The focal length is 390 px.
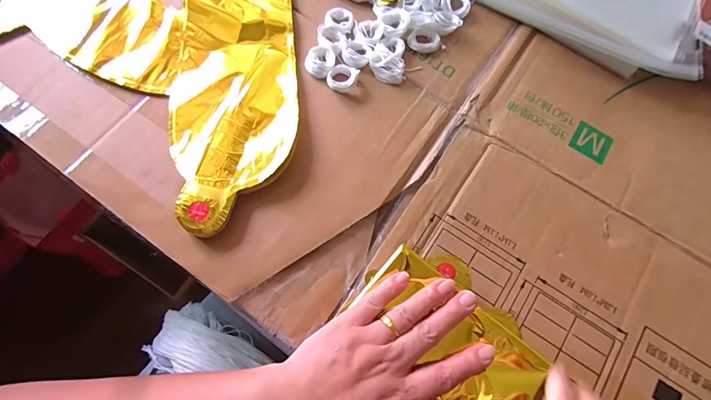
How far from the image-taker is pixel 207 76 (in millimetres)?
355

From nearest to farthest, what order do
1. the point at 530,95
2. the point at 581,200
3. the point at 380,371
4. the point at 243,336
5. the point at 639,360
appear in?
the point at 380,371 → the point at 639,360 → the point at 581,200 → the point at 530,95 → the point at 243,336

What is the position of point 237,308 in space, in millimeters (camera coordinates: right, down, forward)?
(-91, 83, 295)

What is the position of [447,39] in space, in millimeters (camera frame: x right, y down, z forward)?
(93, -162, 389)

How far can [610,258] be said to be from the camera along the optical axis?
315mm

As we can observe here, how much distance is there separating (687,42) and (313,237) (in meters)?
0.391

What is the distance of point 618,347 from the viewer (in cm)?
29.4

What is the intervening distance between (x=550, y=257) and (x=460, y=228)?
0.076m

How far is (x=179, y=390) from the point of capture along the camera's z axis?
9.36 inches

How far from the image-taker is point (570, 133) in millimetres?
355

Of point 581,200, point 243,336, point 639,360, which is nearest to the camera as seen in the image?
point 639,360

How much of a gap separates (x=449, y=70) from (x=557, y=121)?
0.367ft

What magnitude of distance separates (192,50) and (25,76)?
0.153m

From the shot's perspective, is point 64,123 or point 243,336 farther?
point 243,336

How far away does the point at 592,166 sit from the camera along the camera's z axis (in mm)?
343

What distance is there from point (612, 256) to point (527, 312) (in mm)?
88

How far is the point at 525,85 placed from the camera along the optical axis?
0.372 metres

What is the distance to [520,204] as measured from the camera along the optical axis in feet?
1.078

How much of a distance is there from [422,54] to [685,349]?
330 millimetres

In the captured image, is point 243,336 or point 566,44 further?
point 243,336

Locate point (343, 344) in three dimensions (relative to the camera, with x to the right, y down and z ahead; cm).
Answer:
(-0.8, 10.0, 26.5)

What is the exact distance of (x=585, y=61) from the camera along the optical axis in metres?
0.389

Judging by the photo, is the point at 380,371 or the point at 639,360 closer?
the point at 380,371
